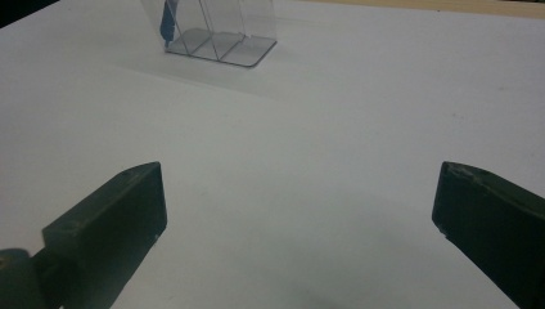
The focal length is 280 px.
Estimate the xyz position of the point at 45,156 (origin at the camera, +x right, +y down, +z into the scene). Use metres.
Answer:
(-0.194, 0.002, 0.237)

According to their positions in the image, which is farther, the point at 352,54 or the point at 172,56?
the point at 172,56

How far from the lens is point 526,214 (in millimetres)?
61

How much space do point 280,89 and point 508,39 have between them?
0.710 feet

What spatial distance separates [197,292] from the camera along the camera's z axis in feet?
0.493

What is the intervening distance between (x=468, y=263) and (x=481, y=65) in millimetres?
184

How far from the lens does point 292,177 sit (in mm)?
191

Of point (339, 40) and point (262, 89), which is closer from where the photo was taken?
point (262, 89)

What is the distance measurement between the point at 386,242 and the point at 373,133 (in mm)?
84

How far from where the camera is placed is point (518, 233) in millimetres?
64

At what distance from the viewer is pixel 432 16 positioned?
0.991 ft

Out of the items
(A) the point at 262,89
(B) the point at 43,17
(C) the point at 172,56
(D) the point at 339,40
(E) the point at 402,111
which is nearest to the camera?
(E) the point at 402,111

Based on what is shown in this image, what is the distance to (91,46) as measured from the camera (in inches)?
14.37

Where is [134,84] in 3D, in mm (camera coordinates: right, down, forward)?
(-145, -73, 293)

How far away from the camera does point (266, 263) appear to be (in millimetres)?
156

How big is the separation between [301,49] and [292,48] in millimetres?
11

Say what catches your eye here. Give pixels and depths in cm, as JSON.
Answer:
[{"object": "holder", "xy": [221, 35], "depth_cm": 27.0}, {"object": "pen", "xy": [169, 19], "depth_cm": 28.8}]

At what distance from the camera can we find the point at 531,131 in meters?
0.189
